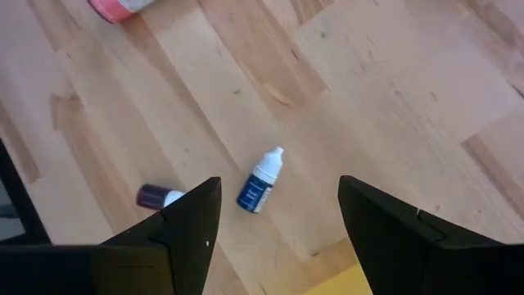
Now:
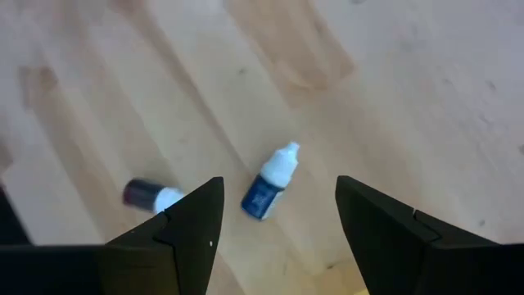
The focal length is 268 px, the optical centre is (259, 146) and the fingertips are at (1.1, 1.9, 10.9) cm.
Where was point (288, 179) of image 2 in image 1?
[275, 177]
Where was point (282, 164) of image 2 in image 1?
[269, 164]
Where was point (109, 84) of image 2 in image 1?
[126, 107]
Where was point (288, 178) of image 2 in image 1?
[275, 177]
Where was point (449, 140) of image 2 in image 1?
[405, 140]
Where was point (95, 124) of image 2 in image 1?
[113, 140]
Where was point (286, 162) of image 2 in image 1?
[274, 163]
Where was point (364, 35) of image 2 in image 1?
[333, 61]
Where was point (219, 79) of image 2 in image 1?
[218, 98]
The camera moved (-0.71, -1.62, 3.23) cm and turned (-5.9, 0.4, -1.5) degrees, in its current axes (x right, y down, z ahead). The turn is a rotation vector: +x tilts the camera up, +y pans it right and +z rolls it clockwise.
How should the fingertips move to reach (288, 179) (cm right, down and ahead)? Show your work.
Same point in image 1: (275, 177)
Lens distortion: small
Without the rotation = (275, 177) rotated by (5.9, -0.4, 1.5) degrees = (273, 150)
Parallax in y = 150 - 179 = -29 px
Pixels from centre = 150 - 146 = 4 px
Depth = (focal length × move down - pixels from centre × move ahead) / parallax = (268 × (-1.62) - 4 × 3.23) / (-29) = (-434.16 - 12.92) / (-29) = -447.08 / (-29) = 15.4 cm
Right of the camera = (x - centre x) × depth / focal length = (288 - 259) × 15.4 / 268 = 1.7 cm
Down from the camera = (y - centre y) × depth / focal length = (179 - 146) × 15.4 / 268 = 1.9 cm
Offset = (right, down, depth) - fingertips = (1.7, 1.9, 15.4) - (1.1, 1.9, 10.9) = (0.6, 0.0, 4.5) cm
Would the fingertips close on that exact spot? no
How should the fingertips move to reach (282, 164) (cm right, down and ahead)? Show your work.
Same point in image 1: (269, 164)
Lens distortion: small
Without the rotation = (269, 164) rotated by (5.9, -0.4, 1.5) degrees = (267, 137)
Parallax in y = 137 - 164 = -27 px
Pixels from centre = 137 - 146 = -9 px
Depth = (focal length × move down - pixels from centre × move ahead) / parallax = (268 × (-1.62) - (-9) × 3.23) / (-27) = (-434.16 - (-29.07)) / (-27) = -405.09 / (-27) = 15.0 cm
Right of the camera = (x - centre x) × depth / focal length = (282 - 259) × 15.0 / 268 = 1.3 cm
Down from the camera = (y - centre y) × depth / focal length = (164 - 146) × 15.0 / 268 = 1.0 cm
Offset = (right, down, depth) - fingertips = (1.3, 1.0, 15.0) - (1.1, 1.9, 10.9) = (0.2, -0.9, 4.1) cm
Would the fingertips close on that exact spot? no
